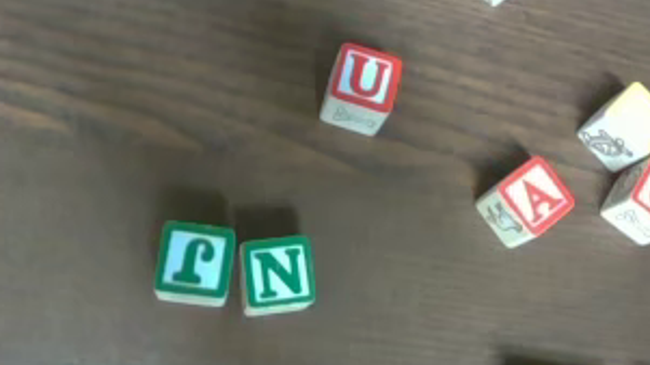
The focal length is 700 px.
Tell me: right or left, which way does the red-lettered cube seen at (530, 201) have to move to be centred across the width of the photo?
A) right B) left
B
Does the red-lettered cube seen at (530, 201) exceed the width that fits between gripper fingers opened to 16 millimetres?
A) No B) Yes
B
